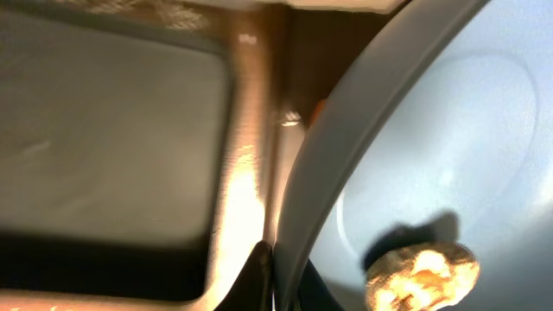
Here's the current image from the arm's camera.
Of the black container seen at (103, 137) and the spot at (249, 258), the camera is closer to the spot at (249, 258).
Of the spot at (431, 296) and the spot at (83, 215), the camera is farther from the spot at (83, 215).
The distance of the spot at (144, 99) from the black container seen at (103, 137) is about 4.1 centimeters.
The distance from the camera to the spot at (24, 258) comes out to 21.5 centimeters.
From the viewpoint of this photo, the spot at (204, 119) is 19.8 centimeters away.
From the spot at (431, 296) to the spot at (199, 41) it is 19.5 centimeters.
